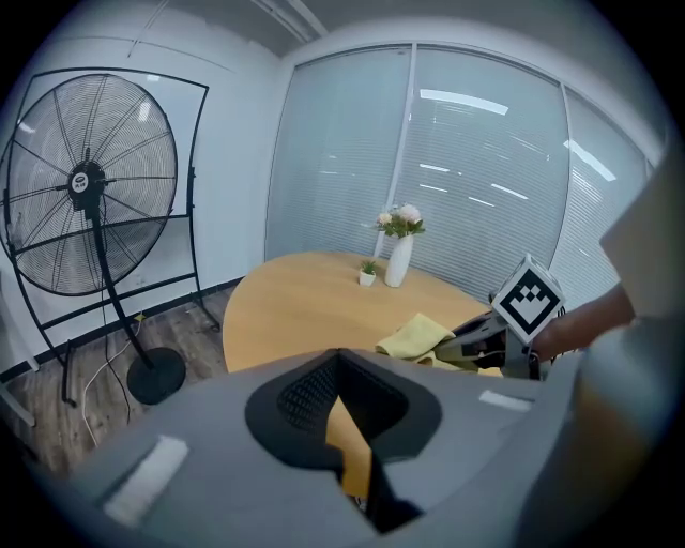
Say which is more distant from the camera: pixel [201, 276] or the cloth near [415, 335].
Pixel [201, 276]
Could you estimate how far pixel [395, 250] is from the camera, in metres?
0.56 metres
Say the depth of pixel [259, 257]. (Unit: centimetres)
159 centimetres
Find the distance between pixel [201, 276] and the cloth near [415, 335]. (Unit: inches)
66 inches
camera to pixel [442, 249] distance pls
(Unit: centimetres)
85 centimetres
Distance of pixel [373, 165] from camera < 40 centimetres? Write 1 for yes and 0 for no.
0
